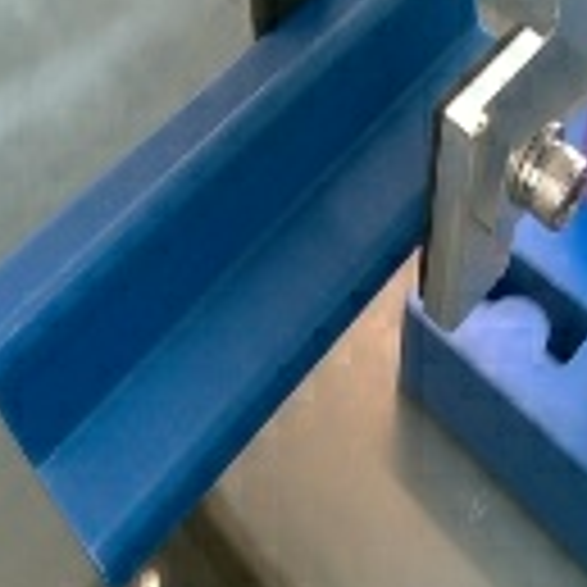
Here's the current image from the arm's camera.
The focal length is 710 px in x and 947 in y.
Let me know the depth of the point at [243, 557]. around 264mm
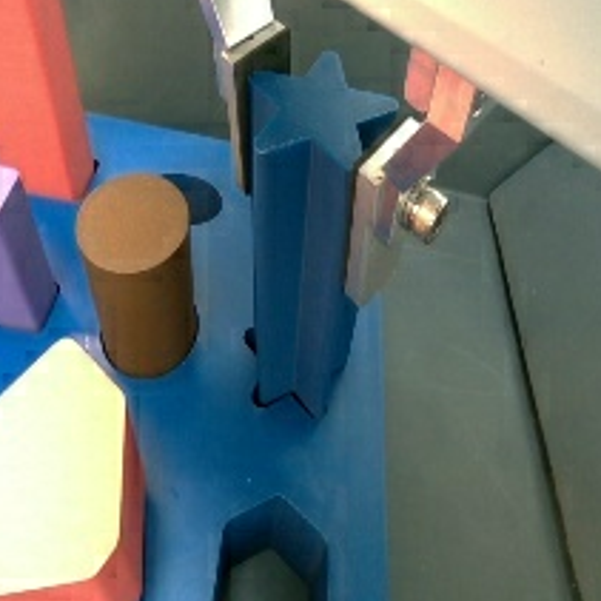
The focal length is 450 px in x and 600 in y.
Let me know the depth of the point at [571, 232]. around 288mm
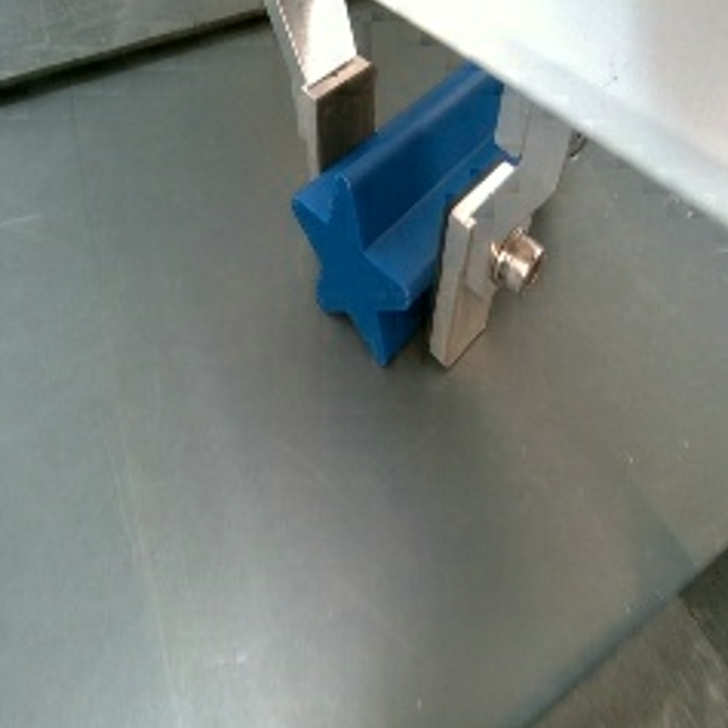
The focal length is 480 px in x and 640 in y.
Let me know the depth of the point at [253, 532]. around 115mm
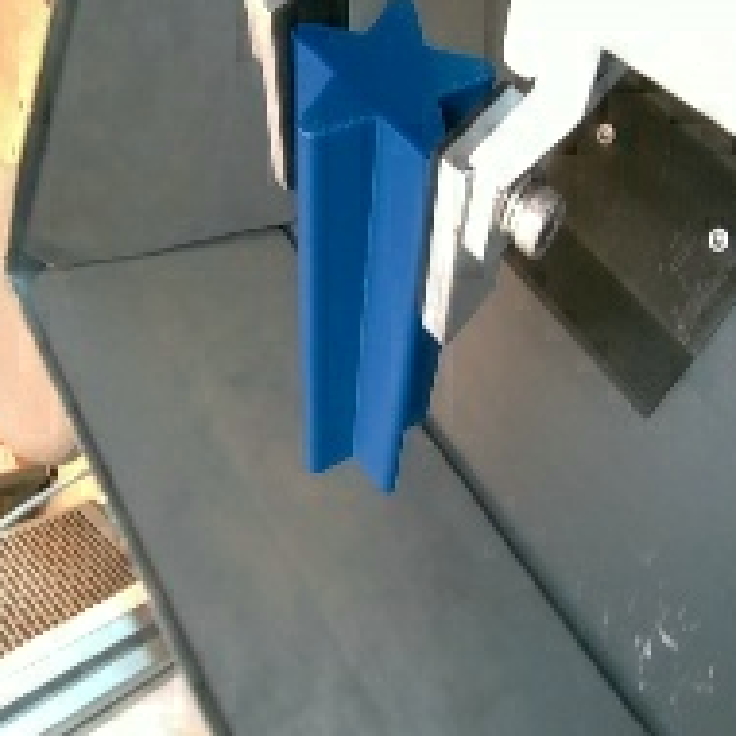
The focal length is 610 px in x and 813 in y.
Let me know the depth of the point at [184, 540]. around 433mm
